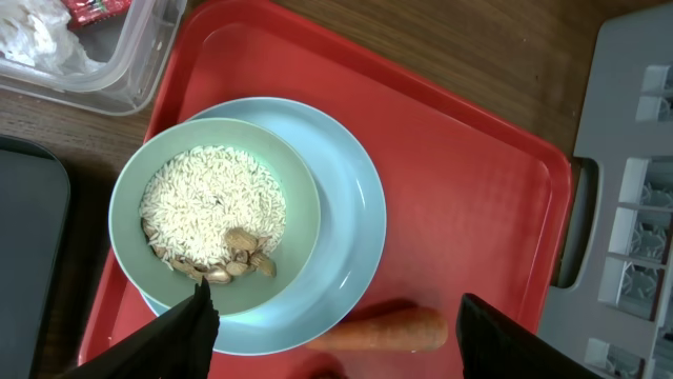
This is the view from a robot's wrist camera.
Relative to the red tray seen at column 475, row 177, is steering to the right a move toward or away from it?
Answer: toward
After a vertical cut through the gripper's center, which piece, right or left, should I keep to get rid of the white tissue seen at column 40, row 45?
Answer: right
